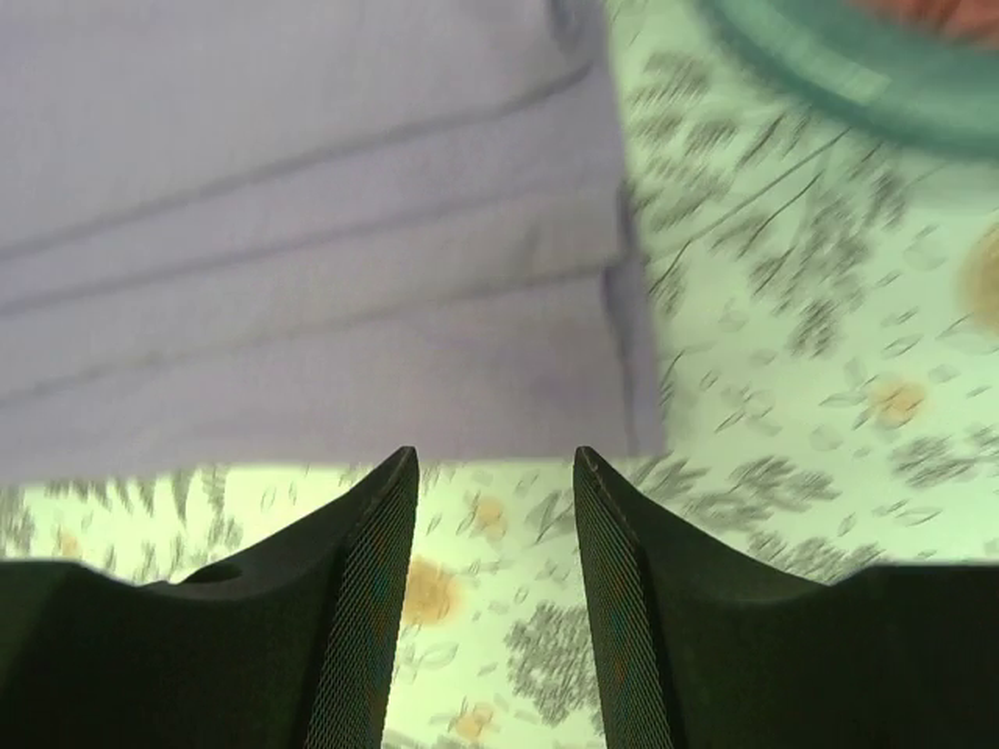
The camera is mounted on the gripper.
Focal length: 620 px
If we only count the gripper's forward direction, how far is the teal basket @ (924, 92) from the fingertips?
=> 3.5 inches.
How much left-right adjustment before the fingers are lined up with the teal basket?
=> Right by 4.7 inches.
